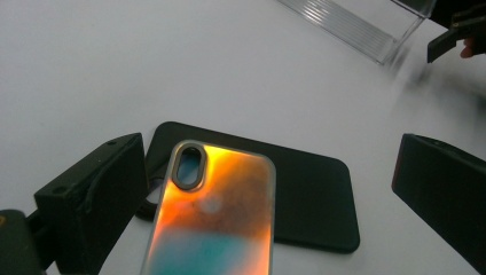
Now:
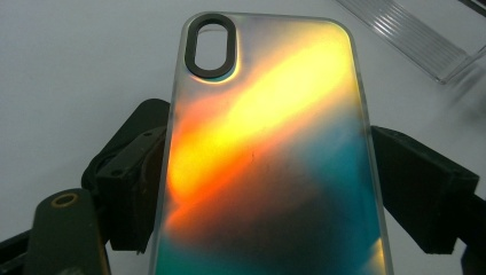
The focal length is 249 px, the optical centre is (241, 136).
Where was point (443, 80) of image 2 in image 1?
[382, 62]
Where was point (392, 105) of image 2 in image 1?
[351, 90]
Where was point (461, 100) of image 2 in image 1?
[398, 75]
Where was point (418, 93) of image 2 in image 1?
[367, 76]
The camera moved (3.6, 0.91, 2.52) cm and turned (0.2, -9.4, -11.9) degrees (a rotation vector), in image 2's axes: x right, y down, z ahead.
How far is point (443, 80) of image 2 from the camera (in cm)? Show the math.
Same point in image 1: (382, 62)
Lens distortion: small
With the camera's turn undone = (382, 62) rotated by (-0.2, 9.4, 11.9) degrees = (456, 93)
Disparity in x = 456 − 443 = 13 px
Pixels from centre = 456 − 241 = 215 px
Depth = (focal length × move right − pixels from centre × move ahead) / disparity = (249 × 3.6 − 215 × 2.52) / 13 = (896.4 − 541.8) / 13 = 354.6 / 13 = 27.3 cm
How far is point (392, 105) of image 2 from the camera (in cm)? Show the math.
Same point in image 1: (351, 90)
Lens distortion: small
With the camera's turn undone = (351, 90) rotated by (-0.2, 9.4, 11.9) degrees = (412, 117)
Disparity in x = 412 − 392 = 20 px
Pixels from centre = 412 − 241 = 171 px
Depth = (focal length × move right − pixels from centre × move ahead) / disparity = (249 × 3.6 − 171 × 2.52) / 20 = (896.4 − 430.92) / 20 = 465.48 / 20 = 23.3 cm
